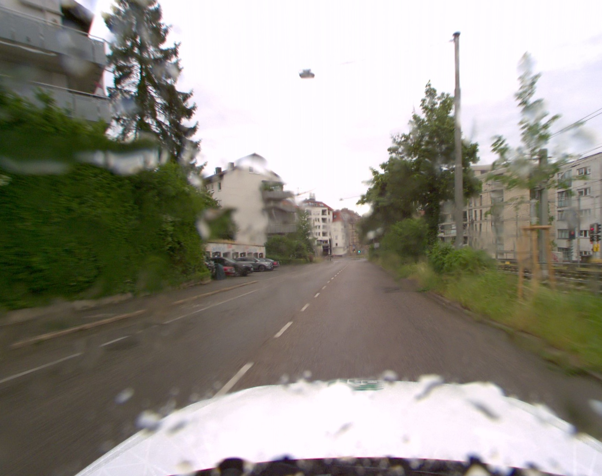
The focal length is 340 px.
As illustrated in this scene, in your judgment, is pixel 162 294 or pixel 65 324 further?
pixel 162 294

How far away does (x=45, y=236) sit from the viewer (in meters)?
10.2

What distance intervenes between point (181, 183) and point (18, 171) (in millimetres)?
8606

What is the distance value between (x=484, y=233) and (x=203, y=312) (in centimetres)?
6521

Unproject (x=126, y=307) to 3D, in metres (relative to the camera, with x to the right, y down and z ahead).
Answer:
(-5.44, 2.24, 11.62)

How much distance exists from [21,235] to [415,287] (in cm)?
1242

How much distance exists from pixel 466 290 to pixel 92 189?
11.7m

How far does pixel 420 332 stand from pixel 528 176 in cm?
425

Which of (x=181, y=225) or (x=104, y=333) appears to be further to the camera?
(x=181, y=225)

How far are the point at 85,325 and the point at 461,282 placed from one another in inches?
402

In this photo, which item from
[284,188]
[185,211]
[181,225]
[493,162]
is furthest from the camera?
[284,188]

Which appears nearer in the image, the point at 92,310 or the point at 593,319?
the point at 593,319

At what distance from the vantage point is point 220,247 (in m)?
35.8

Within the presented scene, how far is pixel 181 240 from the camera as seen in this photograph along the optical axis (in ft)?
56.8

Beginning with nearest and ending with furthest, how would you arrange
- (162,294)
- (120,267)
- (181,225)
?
(120,267)
(162,294)
(181,225)

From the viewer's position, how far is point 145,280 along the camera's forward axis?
14441 millimetres

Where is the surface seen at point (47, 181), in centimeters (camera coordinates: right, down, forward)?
(-681, -149, 1047)

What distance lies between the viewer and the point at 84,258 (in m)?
11.3

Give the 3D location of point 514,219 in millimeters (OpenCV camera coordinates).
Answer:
(37566, -3215, 54110)

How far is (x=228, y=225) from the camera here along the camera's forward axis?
157ft

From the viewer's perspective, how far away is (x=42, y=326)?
8.92m

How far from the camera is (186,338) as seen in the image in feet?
22.4

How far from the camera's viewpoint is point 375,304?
9875mm
